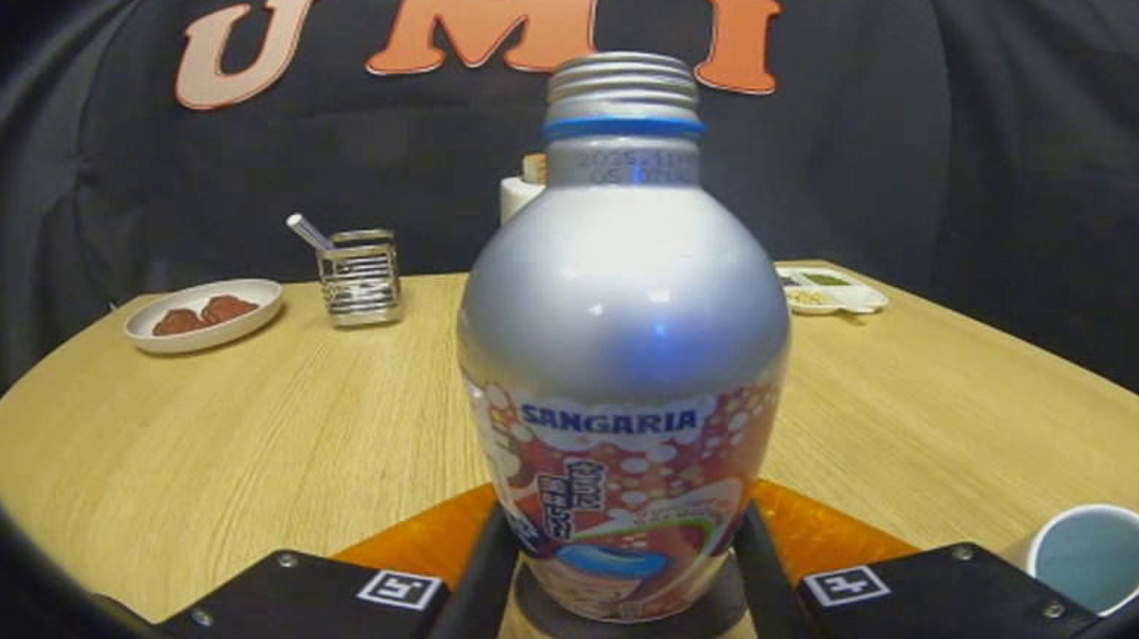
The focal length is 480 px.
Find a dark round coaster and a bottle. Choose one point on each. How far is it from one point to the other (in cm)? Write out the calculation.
Dark round coaster: pixel (640, 638), depth ~ 12.6 cm
Bottle: pixel (621, 329), depth ~ 7.4 cm
Offset in the image plane ~ 12.1 cm
Depth offset = 12.6 - 7.4 = 5.2 cm
Distance = sqrt(offset in the image plane**2 + depth offset**2) = sqrt(12.1**2 + 5.2**2) = 13.2 cm
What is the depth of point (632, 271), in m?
0.077
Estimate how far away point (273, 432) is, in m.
0.243
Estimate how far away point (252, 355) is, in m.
0.343
